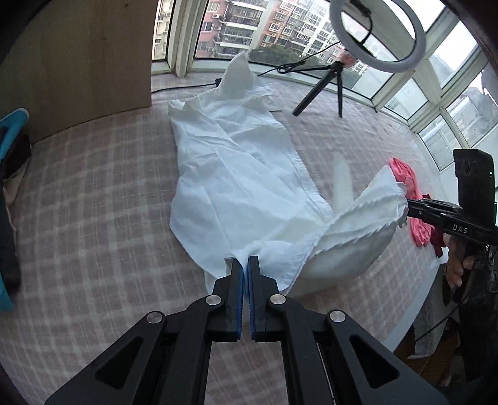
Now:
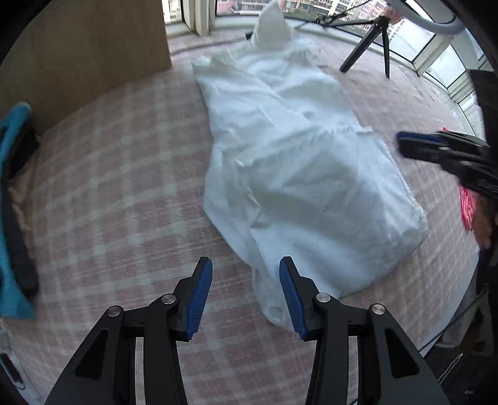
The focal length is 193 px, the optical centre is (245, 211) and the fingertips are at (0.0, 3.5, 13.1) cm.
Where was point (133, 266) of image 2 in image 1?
[110, 268]
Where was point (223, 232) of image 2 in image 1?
[184, 245]
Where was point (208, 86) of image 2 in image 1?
[179, 128]
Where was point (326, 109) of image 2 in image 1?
[272, 150]
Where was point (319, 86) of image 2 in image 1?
[267, 131]
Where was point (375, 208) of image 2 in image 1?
[305, 231]
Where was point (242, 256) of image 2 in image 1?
[198, 263]
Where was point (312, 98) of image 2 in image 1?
[261, 141]
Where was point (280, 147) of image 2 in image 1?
[229, 183]
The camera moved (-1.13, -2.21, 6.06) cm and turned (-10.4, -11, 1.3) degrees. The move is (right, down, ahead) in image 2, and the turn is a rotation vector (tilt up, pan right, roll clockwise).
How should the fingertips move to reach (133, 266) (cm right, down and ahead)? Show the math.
In image 1: (110, 268)
Lens distortion: too large to triangulate
Depth by eye ≈ 17.7 cm
Right of the camera ≈ -12.1 cm
Down from the camera ≈ 5.9 cm
From the fingertips = (right, down, depth) − fingertips = (-12.1, 5.9, 17.7) − (0.0, 3.5, 13.1) = (-12.1, 2.4, 4.6) cm
Between the fingers? no
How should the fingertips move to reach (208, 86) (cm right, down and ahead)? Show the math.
In image 1: (179, 128)
Lens distortion: too large to triangulate
Depth by eye ≈ 20.9 cm
Right of the camera ≈ -4.8 cm
Down from the camera ≈ -16.3 cm
From the fingertips = (right, down, depth) − fingertips = (-4.8, -16.3, 20.9) − (0.0, 3.5, 13.1) = (-4.8, -19.8, 7.8) cm
Between the fingers? no
